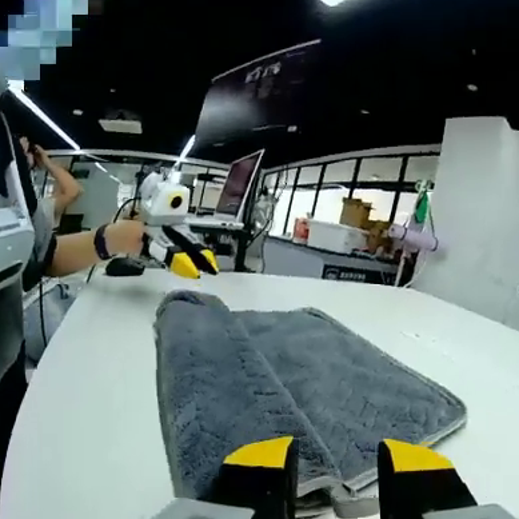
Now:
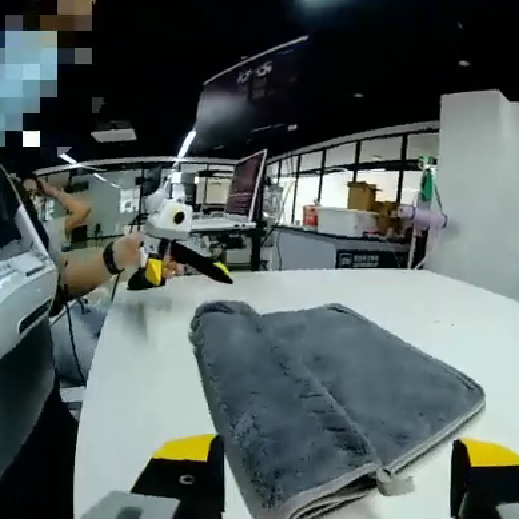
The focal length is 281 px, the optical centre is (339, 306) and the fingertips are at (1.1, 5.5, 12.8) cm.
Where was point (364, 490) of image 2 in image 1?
[321, 507]
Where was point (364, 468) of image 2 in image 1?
[321, 481]
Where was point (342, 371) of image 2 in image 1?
[308, 374]
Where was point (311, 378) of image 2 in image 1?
[271, 375]
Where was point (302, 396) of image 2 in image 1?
[257, 393]
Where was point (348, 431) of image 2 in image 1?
[305, 437]
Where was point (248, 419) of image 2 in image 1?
[192, 411]
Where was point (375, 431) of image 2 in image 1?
[338, 441]
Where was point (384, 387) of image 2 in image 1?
[354, 394]
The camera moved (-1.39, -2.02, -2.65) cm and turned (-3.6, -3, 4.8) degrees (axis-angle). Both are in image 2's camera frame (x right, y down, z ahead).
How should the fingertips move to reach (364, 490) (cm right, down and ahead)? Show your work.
In image 1: (321, 507)
Lens distortion: too large to triangulate
Depth ≈ 15.9 cm
Right of the camera ≈ 1.7 cm
Down from the camera ≈ 12.3 cm
From the fingertips = (right, down, depth) - fingertips = (1.7, 12.3, 15.9) - (1.1, 5.5, 12.8) = (0.6, 6.8, 3.1) cm
If I closed now, would that point be between the fingertips? no
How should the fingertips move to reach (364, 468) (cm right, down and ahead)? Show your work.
In image 1: (321, 481)
Lens distortion: too large to triangulate
Depth ≈ 15.9 cm
Right of the camera ≈ 1.7 cm
Down from the camera ≈ 10.4 cm
From the fingertips = (right, down, depth) - fingertips = (1.7, 10.4, 15.9) - (1.1, 5.5, 12.8) = (0.6, 4.9, 3.1) cm
If I closed now, would that point be between the fingertips? no
